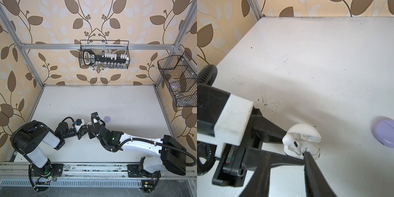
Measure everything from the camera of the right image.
left or right from the jaws to the closed lavender case seen at (388,134) = right
lateral move to align with the white earbud seen at (292,142) (centimeters; use signs: + is left) = -0.8
left or right from the jaws to the round white charging case seen at (311,132) = right
jaw tips to the round white charging case seen at (311,132) forward along the gripper's axis (centimeters) = 4.7
